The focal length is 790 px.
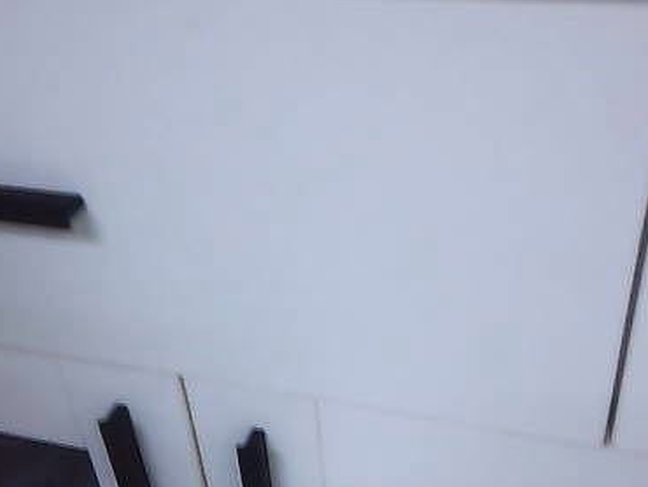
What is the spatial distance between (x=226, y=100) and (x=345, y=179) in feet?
0.173

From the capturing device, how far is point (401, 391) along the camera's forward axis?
0.354 m

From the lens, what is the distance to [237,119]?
0.978ft

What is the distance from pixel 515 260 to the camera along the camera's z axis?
29.6cm

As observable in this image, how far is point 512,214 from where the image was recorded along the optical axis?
0.285m

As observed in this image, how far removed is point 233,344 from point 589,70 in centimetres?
20.1

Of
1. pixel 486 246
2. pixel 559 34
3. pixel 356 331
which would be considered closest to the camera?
pixel 559 34

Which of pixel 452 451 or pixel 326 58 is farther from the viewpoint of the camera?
pixel 452 451

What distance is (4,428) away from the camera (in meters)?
0.466

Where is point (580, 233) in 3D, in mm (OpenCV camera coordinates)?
(91, -3, 281)

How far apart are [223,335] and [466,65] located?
0.575 feet

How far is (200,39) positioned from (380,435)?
0.655 feet

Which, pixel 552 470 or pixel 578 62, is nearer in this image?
pixel 578 62

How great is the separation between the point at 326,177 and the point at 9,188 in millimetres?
147

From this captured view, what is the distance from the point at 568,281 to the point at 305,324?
0.377 feet

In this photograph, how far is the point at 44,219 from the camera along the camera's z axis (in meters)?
0.342

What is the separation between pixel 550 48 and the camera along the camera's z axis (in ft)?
0.811

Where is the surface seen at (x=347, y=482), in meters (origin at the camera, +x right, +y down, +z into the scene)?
(0.012, 0.121, 0.403)

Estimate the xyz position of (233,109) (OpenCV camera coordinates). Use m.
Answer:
(-0.033, -0.050, 0.296)

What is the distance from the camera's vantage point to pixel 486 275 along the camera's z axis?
30.4cm

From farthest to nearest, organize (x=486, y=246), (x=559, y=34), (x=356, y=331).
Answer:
1. (x=356, y=331)
2. (x=486, y=246)
3. (x=559, y=34)

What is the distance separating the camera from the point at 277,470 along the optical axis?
41.4cm
